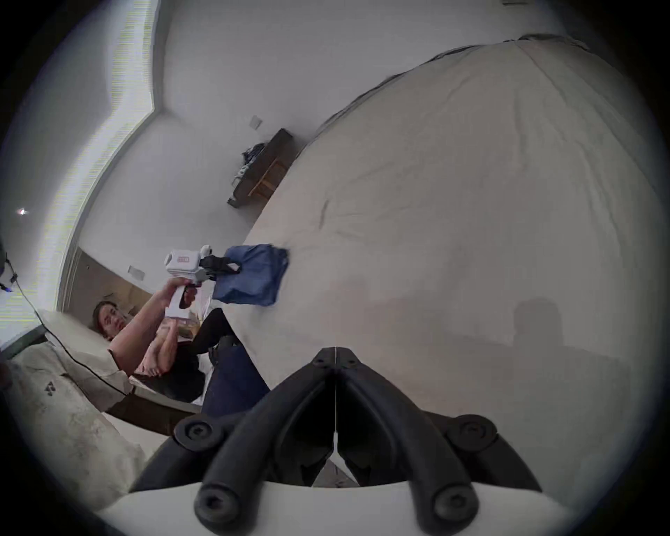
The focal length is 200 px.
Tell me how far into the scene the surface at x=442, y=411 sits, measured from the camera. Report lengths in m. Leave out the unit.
0.139
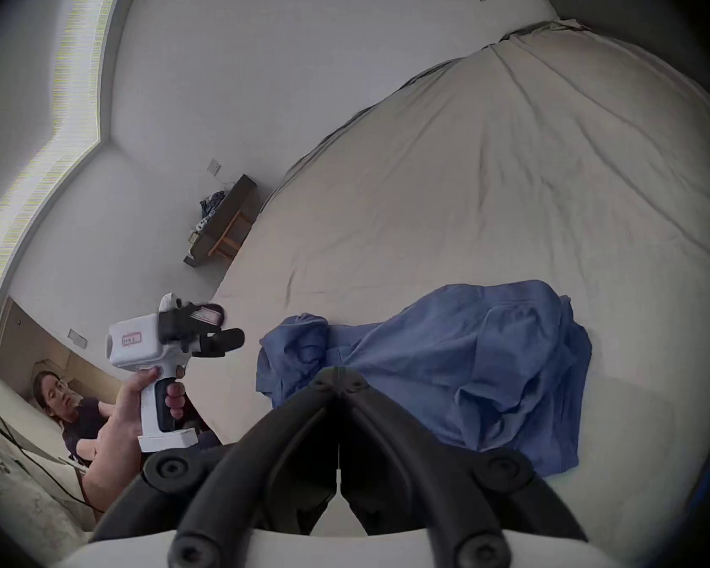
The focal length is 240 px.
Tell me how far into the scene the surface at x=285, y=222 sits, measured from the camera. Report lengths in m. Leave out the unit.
0.876
